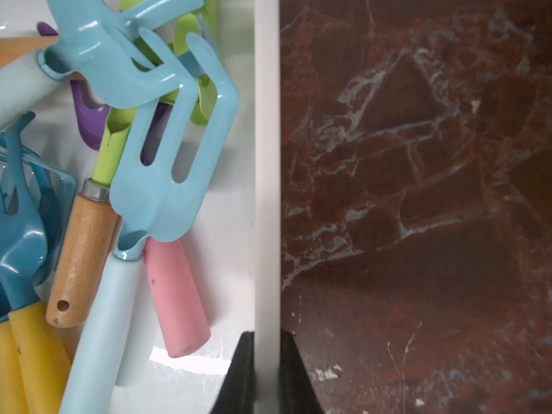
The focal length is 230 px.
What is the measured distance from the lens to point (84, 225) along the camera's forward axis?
0.129 metres

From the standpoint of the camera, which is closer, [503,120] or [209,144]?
[209,144]

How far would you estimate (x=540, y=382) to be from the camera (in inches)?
5.11

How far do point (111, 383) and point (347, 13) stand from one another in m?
0.243

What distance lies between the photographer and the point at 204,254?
0.148 meters

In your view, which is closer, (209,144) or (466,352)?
(209,144)

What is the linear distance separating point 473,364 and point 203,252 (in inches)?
6.51

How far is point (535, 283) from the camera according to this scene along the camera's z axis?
0.131 metres

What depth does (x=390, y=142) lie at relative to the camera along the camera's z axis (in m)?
0.139

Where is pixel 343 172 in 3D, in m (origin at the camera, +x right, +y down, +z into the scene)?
(0.040, -0.019, 0.142)

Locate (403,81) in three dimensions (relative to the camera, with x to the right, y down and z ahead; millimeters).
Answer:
(73, -67, 139)

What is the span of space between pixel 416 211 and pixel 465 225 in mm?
26

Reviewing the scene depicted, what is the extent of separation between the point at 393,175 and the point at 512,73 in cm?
7.8

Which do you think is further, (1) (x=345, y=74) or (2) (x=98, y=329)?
(1) (x=345, y=74)

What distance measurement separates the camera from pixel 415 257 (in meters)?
0.137

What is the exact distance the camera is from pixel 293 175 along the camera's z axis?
14.5 cm

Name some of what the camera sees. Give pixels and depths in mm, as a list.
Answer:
- light blue rake (166, 172): 114 mm

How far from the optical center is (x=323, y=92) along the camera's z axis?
0.471 feet
